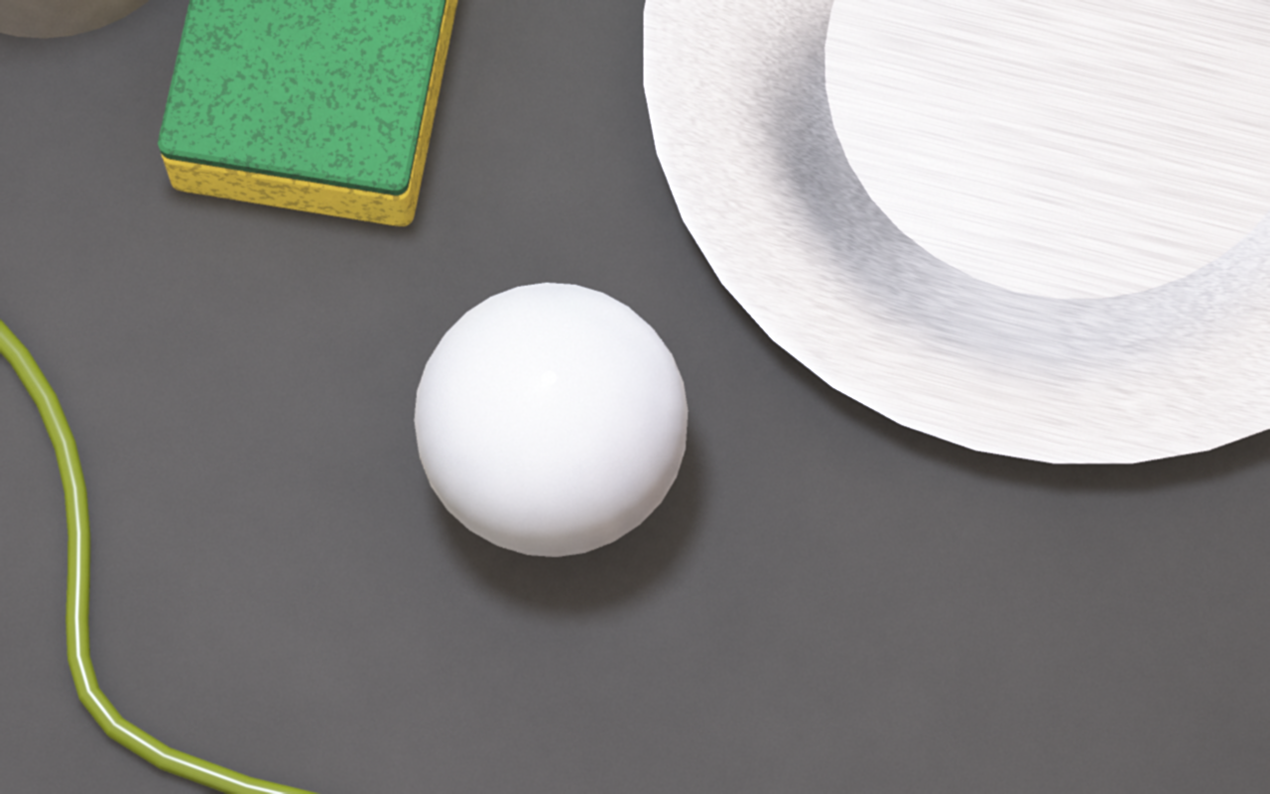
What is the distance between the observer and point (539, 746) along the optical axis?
34.43 inches

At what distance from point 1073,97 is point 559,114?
0.440 feet

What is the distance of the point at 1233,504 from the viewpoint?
2.932 feet

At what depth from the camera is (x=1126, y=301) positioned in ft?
2.968

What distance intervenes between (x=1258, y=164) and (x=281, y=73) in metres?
0.253

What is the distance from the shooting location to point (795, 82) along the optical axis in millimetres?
920

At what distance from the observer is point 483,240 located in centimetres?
91.4

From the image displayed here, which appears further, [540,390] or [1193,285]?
[1193,285]

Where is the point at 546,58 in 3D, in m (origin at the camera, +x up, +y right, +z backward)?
(0.089, -0.023, -0.930)

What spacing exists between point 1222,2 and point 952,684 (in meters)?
0.197

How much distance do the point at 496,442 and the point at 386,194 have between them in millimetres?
90

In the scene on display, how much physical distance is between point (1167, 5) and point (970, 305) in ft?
0.329

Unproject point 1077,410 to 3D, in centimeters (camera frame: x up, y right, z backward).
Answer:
(-0.3, 11.1, -88.7)

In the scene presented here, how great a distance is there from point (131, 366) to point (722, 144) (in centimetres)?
16.1

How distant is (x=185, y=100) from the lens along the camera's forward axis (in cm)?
89.4

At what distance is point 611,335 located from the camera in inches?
33.18

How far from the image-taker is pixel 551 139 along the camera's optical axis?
0.923m

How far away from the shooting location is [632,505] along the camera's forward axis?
33.36 inches

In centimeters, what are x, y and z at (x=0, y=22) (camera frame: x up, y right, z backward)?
(9.8, -16.6, -92.4)
